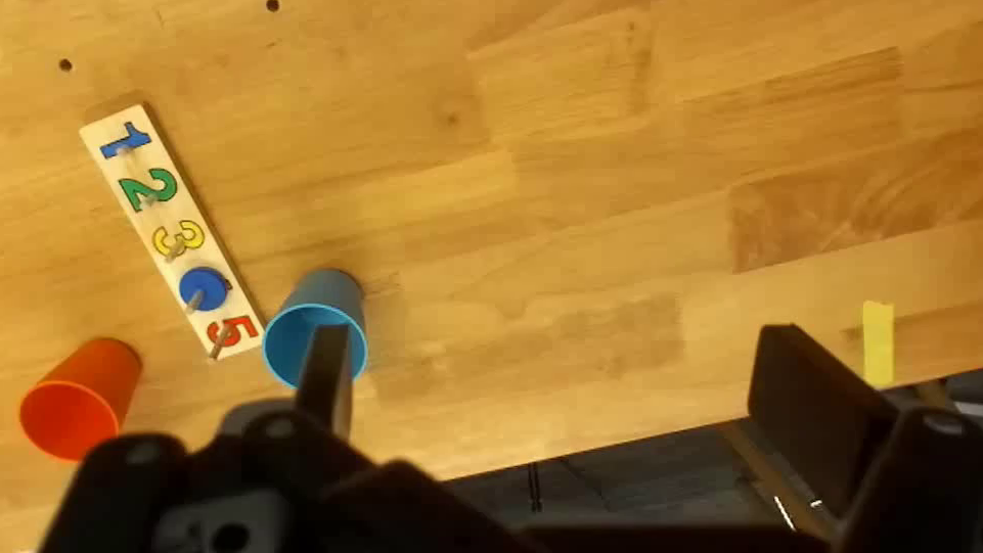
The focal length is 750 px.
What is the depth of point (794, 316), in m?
0.634
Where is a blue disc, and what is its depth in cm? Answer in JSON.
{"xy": [200, 280], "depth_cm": 61.0}
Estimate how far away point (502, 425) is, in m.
0.687
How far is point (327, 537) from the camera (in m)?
0.094
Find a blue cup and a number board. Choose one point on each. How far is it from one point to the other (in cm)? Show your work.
Blue cup: pixel (323, 304), depth ≈ 54.7 cm
Number board: pixel (123, 140), depth ≈ 56.4 cm
Gap across the image ≈ 19.6 cm
Depth gap = 56.4 - 54.7 = 1.7 cm
Straight-line distance = √(gap across the image² + depth gap²) = √(19.6² + 1.7²) = 19.7 cm
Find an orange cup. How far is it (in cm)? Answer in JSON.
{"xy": [78, 421], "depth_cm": 63.1}
